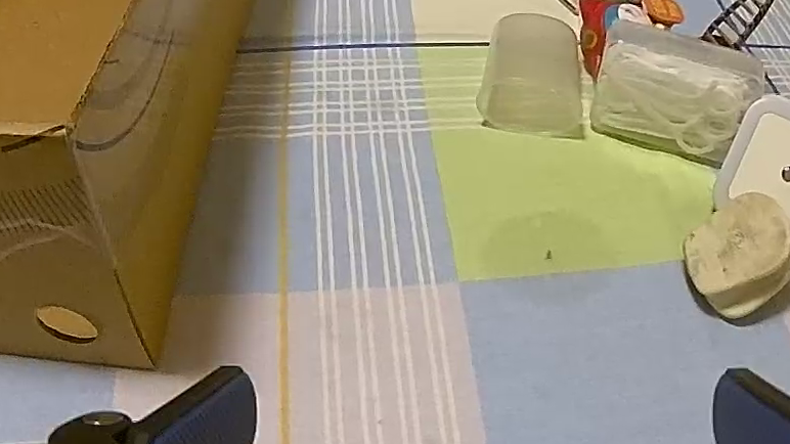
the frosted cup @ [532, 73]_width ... 5 cm
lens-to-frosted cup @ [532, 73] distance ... 42 cm
